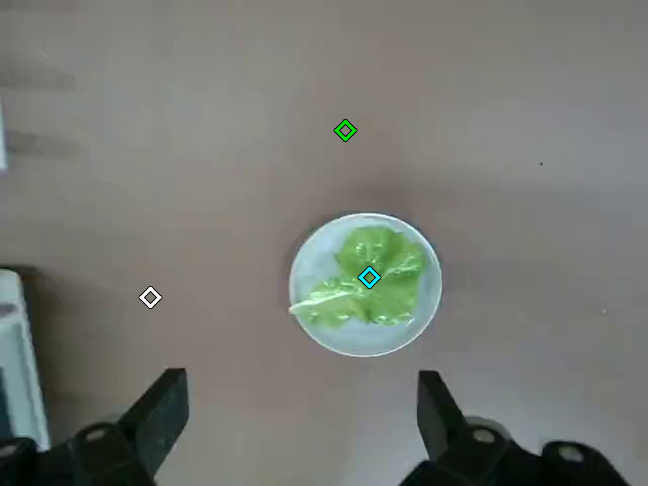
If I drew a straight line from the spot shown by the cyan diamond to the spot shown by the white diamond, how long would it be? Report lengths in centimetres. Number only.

27.9

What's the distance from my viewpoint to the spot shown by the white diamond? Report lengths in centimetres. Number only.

49.8

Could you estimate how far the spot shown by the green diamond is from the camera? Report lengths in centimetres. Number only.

45.1

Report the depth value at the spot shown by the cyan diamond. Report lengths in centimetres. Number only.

48.4

